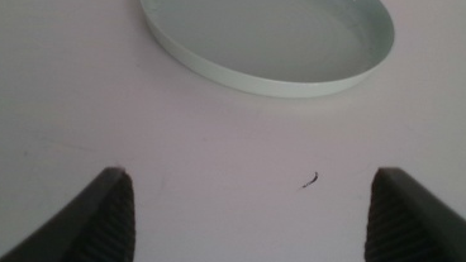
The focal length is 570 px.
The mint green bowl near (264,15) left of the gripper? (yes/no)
no
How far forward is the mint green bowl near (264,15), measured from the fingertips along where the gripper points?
roughly 31cm
